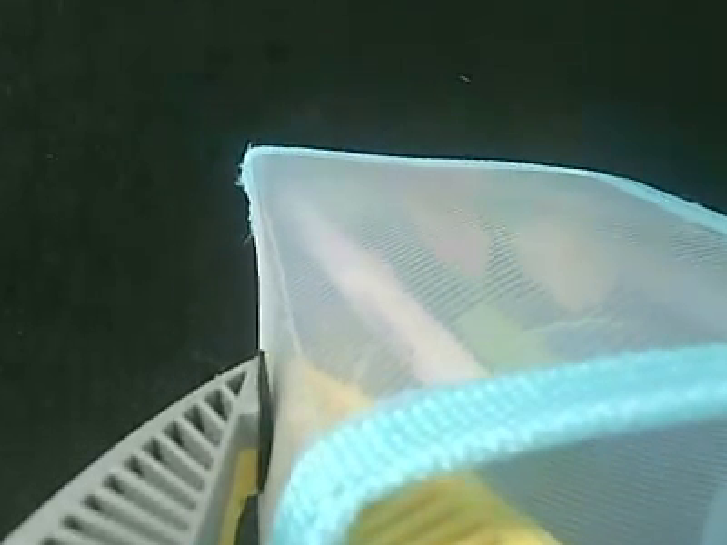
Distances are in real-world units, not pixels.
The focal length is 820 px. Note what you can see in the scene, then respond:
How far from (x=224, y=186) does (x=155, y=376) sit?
7.6 centimetres

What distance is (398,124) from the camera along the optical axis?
32.2cm

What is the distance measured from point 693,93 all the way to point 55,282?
10.01 inches

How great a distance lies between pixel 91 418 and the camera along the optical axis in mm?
289

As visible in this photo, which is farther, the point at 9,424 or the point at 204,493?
the point at 9,424

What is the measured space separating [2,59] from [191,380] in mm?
157

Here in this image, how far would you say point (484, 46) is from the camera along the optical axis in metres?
0.333

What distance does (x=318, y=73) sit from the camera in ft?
1.082

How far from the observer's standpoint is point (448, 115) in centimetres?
32.3

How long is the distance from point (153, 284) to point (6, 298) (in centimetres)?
5.4

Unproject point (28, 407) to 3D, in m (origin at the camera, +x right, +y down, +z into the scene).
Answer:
(-0.117, 0.047, 0.290)

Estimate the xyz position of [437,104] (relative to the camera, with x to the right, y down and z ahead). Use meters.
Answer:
(0.029, -0.066, 0.325)

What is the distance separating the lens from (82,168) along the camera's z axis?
319 mm

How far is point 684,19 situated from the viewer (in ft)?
1.100

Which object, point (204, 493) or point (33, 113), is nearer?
point (204, 493)

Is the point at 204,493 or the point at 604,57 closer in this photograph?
the point at 204,493

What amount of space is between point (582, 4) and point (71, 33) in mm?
209

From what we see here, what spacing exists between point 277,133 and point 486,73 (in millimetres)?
87

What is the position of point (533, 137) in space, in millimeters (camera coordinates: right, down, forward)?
(66, -52, 320)

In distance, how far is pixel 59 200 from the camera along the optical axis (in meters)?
0.314

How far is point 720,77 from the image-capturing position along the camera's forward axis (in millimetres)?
327
